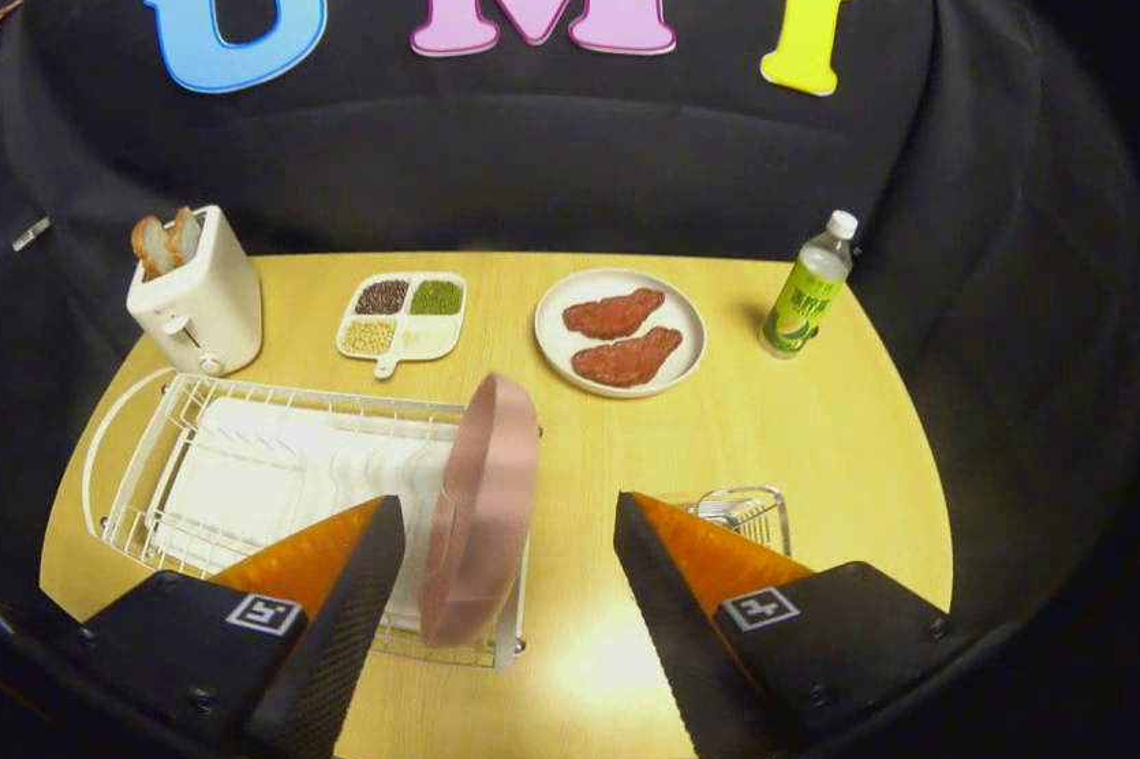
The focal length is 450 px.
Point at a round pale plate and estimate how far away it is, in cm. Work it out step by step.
Location: (597, 283)
Edge pixels: (535, 332), (705, 332)
Size in the image = 705 - 535 = 170 px
Physical size ≈ 20.7 cm
Distance = focal length × physical size / size in the image = 450 × 20.7 / 170 = 54.8 cm
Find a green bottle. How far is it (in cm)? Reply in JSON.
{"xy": [822, 262], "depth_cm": 39.5}
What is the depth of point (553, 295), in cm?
56.0
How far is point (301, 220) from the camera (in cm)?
68.7
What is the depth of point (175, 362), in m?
0.44
